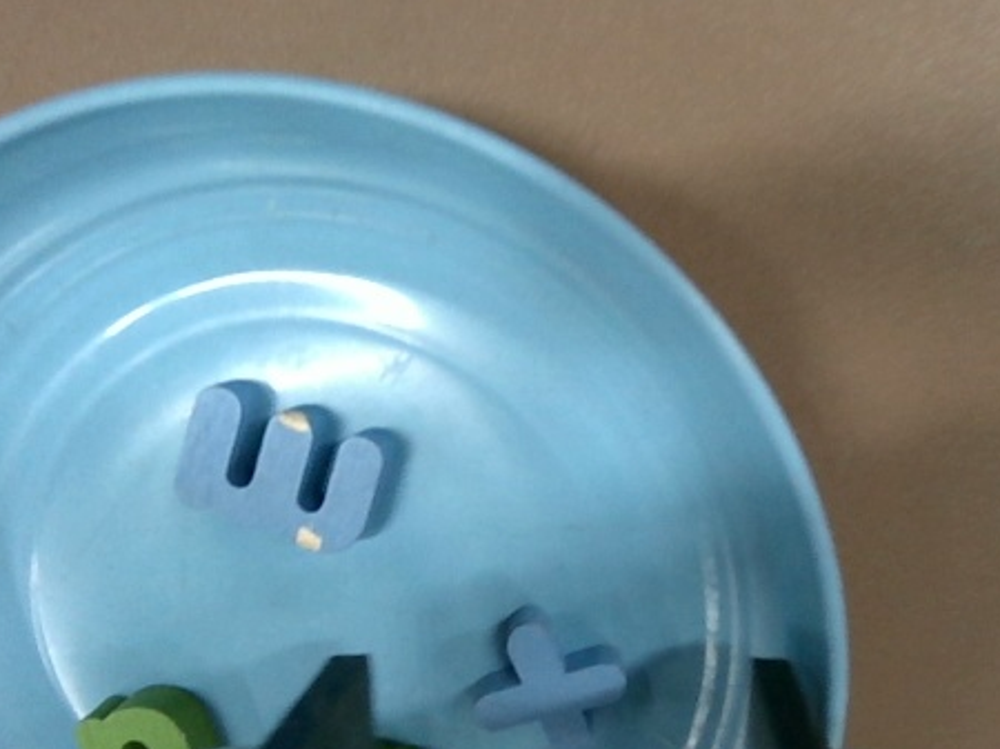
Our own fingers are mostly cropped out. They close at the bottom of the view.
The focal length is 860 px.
How far do the fingertips need to slide left or right to match up with the blue plate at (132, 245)?
7.6 centimetres to the left
